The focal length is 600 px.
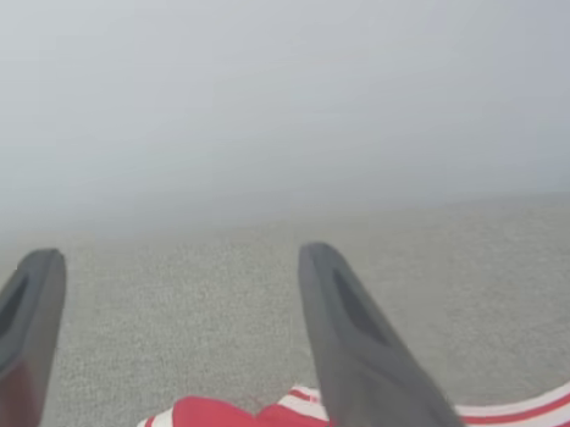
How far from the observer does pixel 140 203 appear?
0.557 metres

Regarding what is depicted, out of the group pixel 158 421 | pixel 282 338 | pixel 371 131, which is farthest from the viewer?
pixel 371 131

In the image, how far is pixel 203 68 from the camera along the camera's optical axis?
1.652 ft

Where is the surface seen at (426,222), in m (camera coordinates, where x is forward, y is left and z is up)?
(0.436, -0.098, -0.007)

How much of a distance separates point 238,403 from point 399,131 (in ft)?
1.231

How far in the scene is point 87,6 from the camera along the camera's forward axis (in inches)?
17.75

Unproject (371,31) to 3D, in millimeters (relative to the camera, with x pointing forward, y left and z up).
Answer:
(527, -73, 156)

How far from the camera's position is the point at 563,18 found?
571 millimetres

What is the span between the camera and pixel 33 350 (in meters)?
0.082

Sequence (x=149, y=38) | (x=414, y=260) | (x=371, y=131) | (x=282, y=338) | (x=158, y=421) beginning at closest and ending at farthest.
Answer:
(x=158, y=421)
(x=282, y=338)
(x=414, y=260)
(x=149, y=38)
(x=371, y=131)

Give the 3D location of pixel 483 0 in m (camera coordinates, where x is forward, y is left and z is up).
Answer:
(0.540, -0.169, 0.183)

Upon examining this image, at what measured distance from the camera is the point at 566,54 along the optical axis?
1.945 ft

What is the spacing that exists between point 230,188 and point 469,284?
0.885ft

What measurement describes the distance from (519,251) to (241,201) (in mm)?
267

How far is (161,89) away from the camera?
0.503 m

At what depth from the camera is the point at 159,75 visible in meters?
0.496

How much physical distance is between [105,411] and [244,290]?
0.369 feet

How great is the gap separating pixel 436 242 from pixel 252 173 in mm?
214

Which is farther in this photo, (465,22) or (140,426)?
(465,22)

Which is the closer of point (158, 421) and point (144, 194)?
point (158, 421)

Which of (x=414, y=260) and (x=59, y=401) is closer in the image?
(x=59, y=401)

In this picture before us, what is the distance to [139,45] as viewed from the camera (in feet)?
1.571

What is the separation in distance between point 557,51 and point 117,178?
423mm
